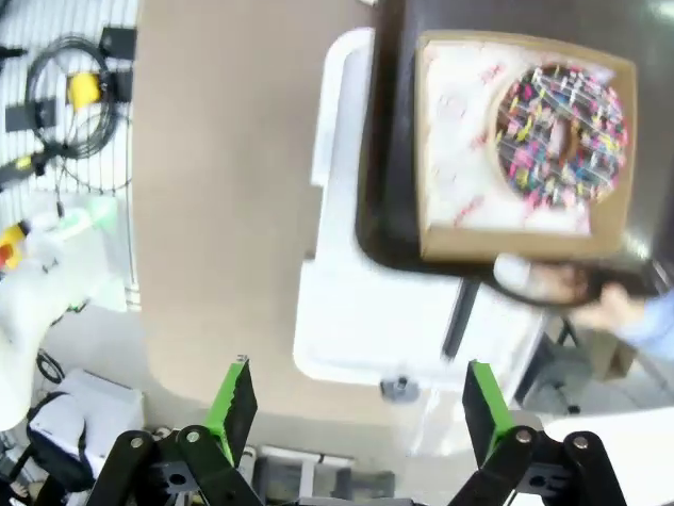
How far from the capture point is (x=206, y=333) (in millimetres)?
544

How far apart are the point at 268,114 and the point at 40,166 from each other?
49.5cm

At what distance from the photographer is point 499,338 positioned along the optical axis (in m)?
0.525

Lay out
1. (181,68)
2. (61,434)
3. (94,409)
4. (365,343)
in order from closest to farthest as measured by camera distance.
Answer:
(181,68) < (365,343) < (61,434) < (94,409)

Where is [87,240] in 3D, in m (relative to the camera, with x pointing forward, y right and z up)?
(0.587, -0.442, 0.025)

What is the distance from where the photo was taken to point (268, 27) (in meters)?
0.380

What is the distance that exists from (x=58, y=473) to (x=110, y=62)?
1.829m

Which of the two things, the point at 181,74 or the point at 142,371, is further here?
the point at 142,371

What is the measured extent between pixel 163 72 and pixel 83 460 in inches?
70.19

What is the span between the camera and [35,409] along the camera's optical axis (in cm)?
139.6

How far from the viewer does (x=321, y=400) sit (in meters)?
0.586

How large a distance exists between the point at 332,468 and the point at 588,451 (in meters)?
2.221

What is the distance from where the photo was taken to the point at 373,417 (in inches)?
23.49

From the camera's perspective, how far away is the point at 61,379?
1815 millimetres

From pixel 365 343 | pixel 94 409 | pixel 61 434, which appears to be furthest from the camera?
pixel 94 409

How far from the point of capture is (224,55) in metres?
0.393

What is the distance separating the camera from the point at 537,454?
0.271ft

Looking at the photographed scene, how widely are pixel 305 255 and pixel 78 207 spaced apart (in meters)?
0.471

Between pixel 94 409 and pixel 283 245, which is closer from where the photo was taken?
pixel 283 245

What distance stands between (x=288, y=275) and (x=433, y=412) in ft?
1.122

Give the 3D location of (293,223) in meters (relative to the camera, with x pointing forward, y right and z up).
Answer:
(0.472, -0.054, 0.037)

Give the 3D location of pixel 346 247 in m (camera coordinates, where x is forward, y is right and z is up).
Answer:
(0.478, 0.012, 0.007)

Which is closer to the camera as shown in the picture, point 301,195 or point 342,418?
point 301,195
